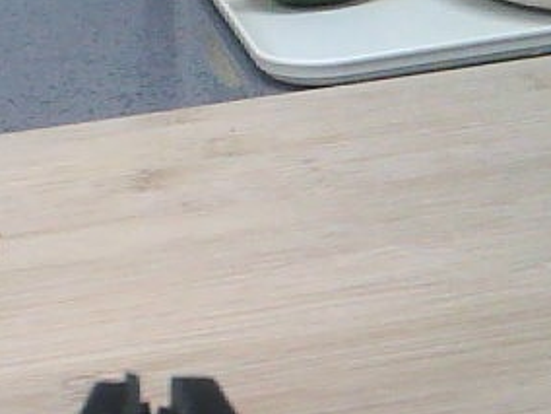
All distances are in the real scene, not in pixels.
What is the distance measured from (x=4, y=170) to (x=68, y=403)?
0.464 ft

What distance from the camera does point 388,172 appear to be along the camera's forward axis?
31.2 cm

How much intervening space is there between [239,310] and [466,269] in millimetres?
60

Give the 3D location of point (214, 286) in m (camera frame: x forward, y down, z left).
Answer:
(0.252, 0.021, 0.016)

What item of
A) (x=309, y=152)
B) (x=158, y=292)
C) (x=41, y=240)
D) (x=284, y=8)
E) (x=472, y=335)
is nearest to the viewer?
(x=472, y=335)

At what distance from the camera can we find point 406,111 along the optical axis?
35.7 centimetres

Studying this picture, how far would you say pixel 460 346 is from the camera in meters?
0.224

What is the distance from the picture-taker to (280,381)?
0.214m

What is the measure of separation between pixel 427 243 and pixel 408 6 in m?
0.284

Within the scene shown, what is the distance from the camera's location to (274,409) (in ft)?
0.674

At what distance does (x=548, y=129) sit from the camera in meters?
0.335

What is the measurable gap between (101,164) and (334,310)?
12.2 cm

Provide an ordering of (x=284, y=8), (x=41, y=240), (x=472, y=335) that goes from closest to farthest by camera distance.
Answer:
(x=472, y=335) < (x=41, y=240) < (x=284, y=8)

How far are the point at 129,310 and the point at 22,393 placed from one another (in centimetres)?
4.0

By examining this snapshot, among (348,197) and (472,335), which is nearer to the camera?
(472,335)

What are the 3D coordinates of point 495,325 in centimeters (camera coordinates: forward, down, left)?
(23.1, 2.8, -5.1)

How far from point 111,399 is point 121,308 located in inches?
5.61

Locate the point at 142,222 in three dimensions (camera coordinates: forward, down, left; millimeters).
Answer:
(287, 5, 40)

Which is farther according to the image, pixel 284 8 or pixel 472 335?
pixel 284 8

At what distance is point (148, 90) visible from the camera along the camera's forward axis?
44.4cm

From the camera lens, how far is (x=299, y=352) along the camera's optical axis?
22.4 cm

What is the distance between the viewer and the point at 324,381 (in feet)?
0.700

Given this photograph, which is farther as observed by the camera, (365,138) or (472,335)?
(365,138)
